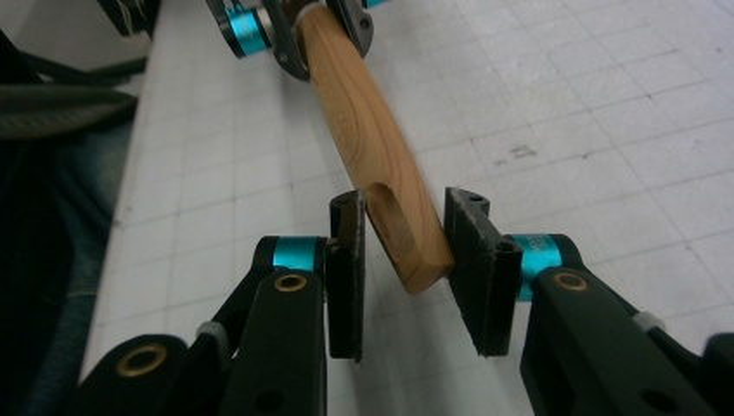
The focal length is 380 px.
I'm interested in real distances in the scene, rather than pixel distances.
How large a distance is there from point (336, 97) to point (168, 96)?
0.128m

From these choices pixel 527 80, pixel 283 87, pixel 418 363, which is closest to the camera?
pixel 418 363

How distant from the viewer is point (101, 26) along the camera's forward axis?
4.942ft

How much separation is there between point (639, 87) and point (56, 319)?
0.319 m

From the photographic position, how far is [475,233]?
78mm

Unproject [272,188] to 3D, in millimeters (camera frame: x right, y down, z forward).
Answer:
(-38, -8, 150)

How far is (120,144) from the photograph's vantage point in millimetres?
307

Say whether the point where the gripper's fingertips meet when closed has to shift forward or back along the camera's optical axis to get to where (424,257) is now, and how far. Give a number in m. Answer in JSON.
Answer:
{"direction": "back", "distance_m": 0.027}

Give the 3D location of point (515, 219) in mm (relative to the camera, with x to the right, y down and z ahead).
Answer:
(50, 4, 126)

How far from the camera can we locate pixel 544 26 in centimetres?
17.6

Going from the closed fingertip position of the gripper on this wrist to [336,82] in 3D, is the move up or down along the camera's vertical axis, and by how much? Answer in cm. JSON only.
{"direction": "up", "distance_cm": 4.3}

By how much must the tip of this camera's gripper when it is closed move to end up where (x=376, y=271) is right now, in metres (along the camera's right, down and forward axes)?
(-0.006, 0.015, 0.012)

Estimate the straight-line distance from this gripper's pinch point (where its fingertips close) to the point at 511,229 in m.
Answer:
0.041

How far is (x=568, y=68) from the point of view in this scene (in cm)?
16.0

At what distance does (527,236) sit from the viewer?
0.262ft

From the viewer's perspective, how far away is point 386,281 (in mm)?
122

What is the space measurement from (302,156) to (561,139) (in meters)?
0.101

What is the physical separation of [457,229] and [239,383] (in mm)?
57

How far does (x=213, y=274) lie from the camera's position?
13.3cm

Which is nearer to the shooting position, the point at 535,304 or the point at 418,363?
the point at 535,304

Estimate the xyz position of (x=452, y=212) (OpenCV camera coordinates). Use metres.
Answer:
(0.020, 0.001, 0.090)

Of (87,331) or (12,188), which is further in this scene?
(12,188)

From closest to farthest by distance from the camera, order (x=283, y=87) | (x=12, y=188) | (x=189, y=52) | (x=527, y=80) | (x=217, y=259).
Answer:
(x=217, y=259) < (x=527, y=80) < (x=283, y=87) < (x=189, y=52) < (x=12, y=188)

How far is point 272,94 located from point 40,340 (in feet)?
0.635

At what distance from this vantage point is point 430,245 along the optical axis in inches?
3.40

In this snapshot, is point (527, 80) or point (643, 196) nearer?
point (643, 196)

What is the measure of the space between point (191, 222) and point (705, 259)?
0.173 metres
